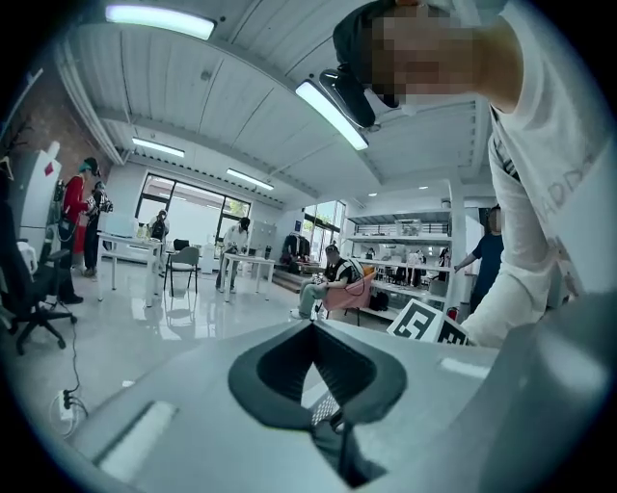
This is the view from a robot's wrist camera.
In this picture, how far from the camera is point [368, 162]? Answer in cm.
The camera's distance to point [368, 162] comes out to 242 centimeters.
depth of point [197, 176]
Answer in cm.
From the viewpoint of this photo, point [197, 176] is 347 centimeters away.
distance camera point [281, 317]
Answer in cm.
In this image, the depth of point [281, 317] is roughly 200 centimeters.
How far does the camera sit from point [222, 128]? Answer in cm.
The depth of point [222, 128] is 193 centimeters.
